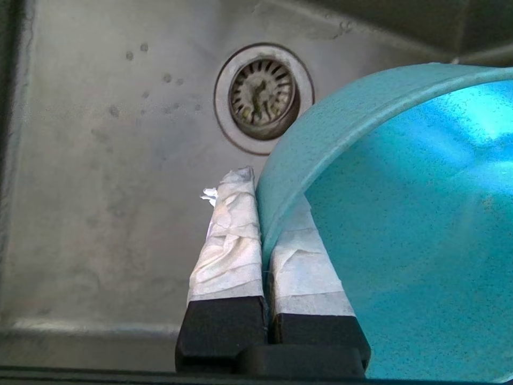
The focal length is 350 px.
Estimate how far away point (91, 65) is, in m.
0.318
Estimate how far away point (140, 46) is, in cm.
32.8
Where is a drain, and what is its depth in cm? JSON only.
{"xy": [264, 89], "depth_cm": 37.3}
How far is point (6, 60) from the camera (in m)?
0.278
